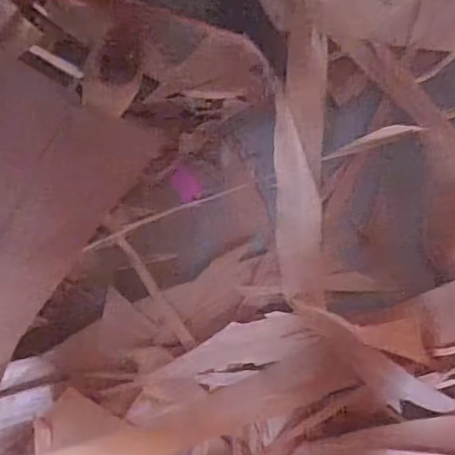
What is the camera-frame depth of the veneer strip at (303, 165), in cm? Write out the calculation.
Edge pixels: (301, 25), (299, 298)
Physical span across the line of sight ≈ 30.9 cm
Span in pixels = √((301 − 299)² + (298 − 25)²) = 273 px
Focal length ≈ 580 px
Depth = focal length × physical span / span in pixels = 580 × 30.9 / 273 = 65.6 cm
